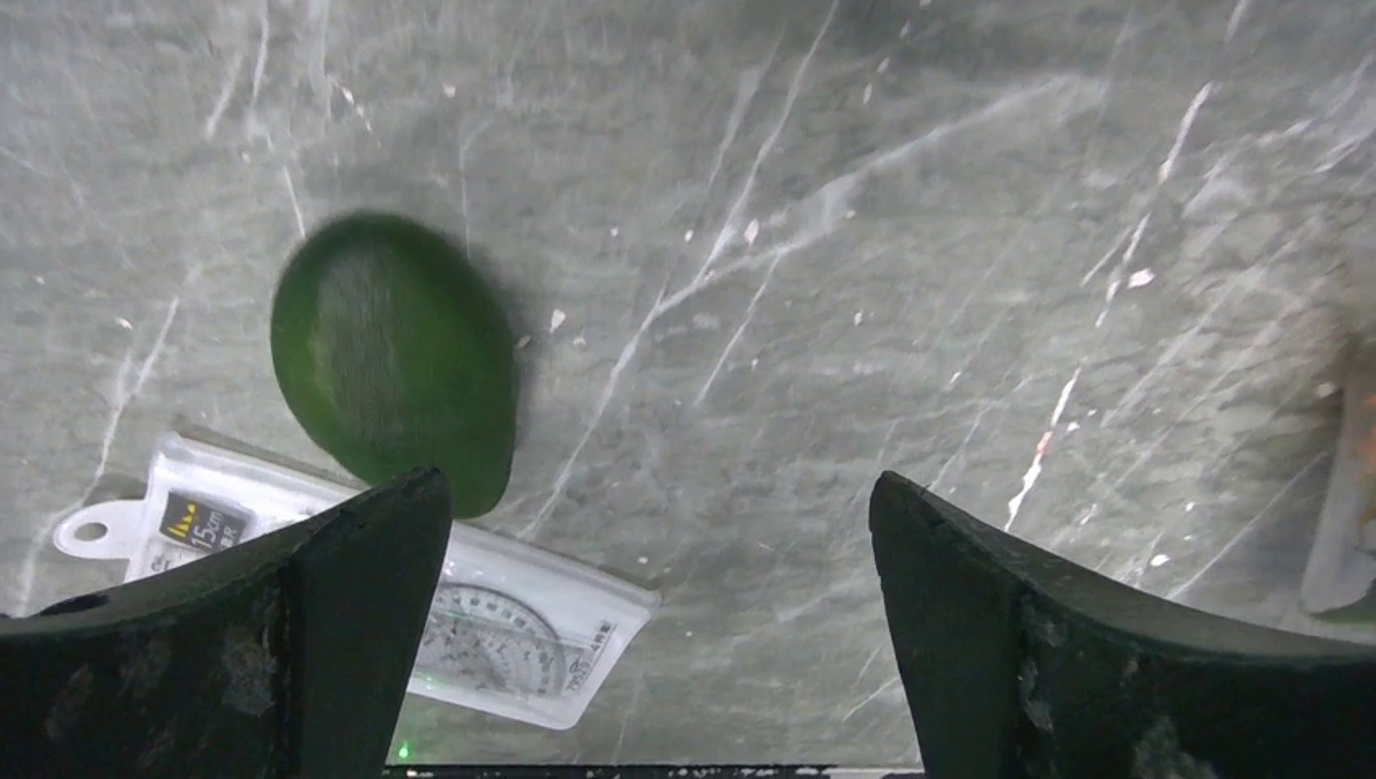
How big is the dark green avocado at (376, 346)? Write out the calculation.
True size: about 7.3 cm
Opposite edges: (273, 308), (516, 398)
Size in pixels = sqrt((516 - 273)^2 + (398 - 308)^2) = 259 px
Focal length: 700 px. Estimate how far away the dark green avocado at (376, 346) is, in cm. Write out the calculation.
Distance = focal length * true size / size in pixels = 700 * 7.3 / 259 = 19.7 cm
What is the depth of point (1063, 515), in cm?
29.2
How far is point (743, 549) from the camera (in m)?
0.275
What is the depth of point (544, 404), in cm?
23.6
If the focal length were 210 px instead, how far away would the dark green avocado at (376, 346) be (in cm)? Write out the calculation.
Distance = focal length * true size / size in pixels = 210 * 7.3 / 259 = 5.9 cm
